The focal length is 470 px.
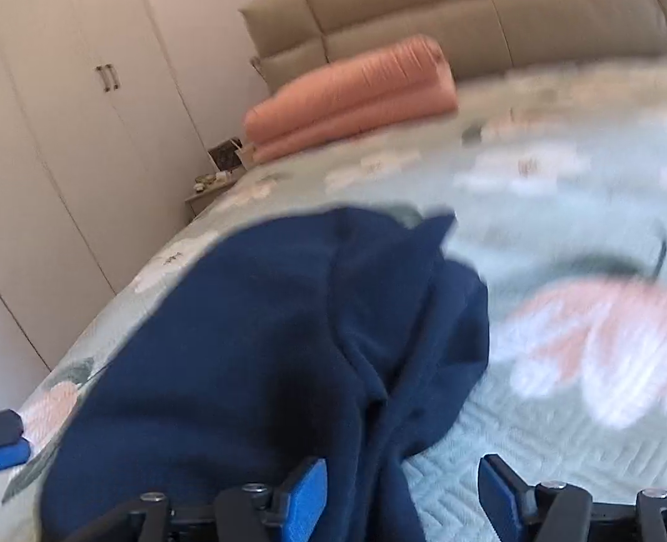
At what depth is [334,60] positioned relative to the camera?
1.77 metres

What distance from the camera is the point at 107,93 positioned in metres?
1.70

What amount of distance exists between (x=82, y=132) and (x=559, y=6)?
6.134 feet

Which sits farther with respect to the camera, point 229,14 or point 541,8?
point 229,14

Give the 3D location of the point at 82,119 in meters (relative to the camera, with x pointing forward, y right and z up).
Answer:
(1.584, -0.996, 0.627)

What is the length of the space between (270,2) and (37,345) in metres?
1.57

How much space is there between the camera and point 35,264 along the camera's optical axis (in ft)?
4.45

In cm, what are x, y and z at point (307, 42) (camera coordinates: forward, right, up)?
(176.8, -13.4, 94.6)

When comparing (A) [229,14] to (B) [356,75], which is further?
(A) [229,14]

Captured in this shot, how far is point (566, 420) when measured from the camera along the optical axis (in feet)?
0.77

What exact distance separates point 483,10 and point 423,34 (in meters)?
0.25

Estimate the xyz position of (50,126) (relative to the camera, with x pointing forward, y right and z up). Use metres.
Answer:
(1.441, -1.053, 0.572)

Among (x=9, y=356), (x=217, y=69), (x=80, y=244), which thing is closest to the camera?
(x=9, y=356)

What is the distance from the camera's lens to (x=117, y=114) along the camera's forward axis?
1756 mm

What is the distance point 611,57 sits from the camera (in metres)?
1.45

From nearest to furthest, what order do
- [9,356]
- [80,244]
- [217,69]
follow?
[9,356] → [80,244] → [217,69]

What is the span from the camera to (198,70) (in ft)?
6.85

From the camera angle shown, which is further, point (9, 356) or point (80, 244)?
point (80, 244)

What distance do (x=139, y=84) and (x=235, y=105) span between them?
48.8 cm

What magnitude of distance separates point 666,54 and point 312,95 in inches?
54.63

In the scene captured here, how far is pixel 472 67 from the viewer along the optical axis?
1647mm

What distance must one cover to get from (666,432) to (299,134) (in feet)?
4.32

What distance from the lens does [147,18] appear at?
6.176 ft
